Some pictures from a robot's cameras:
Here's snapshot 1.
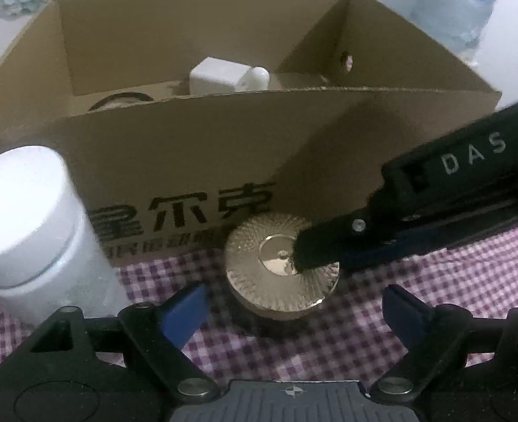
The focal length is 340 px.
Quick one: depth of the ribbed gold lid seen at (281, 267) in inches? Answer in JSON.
{"estimate_in": 5.9}

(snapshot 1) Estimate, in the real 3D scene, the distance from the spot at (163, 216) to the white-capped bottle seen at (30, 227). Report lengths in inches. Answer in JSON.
{"estimate_in": 3.4}

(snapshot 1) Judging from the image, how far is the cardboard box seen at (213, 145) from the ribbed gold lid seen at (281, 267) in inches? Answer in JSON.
{"estimate_in": 2.4}

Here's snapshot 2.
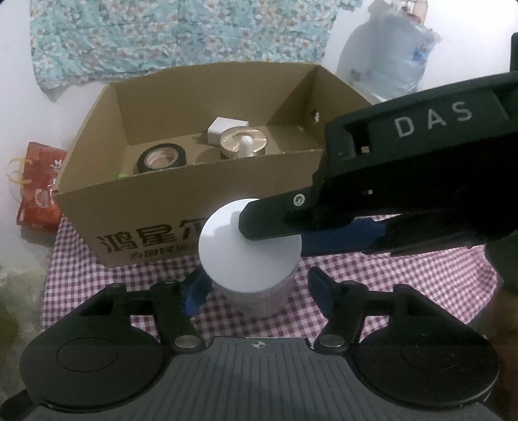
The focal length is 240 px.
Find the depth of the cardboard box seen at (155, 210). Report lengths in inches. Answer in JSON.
{"estimate_in": 6.4}

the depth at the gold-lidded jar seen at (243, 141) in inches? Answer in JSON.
{"estimate_in": 10.7}

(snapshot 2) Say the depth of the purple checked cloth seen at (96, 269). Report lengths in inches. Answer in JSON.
{"estimate_in": 7.9}

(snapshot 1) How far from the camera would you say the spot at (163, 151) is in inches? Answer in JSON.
{"estimate_in": 5.3}

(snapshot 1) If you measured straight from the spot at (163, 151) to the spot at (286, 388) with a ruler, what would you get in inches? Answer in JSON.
{"estimate_in": 4.1}

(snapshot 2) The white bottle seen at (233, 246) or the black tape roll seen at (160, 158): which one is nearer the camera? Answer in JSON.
{"estimate": "white bottle"}

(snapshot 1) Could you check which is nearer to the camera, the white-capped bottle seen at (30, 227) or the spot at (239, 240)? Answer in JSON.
{"estimate": "white-capped bottle seen at (30, 227)"}

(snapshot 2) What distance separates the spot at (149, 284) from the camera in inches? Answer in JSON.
{"estimate_in": 7.9}

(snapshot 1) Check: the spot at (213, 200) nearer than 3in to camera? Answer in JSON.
{"estimate": false}

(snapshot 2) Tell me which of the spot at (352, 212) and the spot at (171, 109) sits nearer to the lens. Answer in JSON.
{"estimate": "spot at (352, 212)"}

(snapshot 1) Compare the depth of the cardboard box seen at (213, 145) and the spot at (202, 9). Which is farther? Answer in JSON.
{"estimate": "spot at (202, 9)"}

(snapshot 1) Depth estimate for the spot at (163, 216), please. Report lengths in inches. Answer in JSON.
{"estimate_in": 6.6}

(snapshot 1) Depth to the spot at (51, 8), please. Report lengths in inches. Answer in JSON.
{"estimate_in": 8.2}

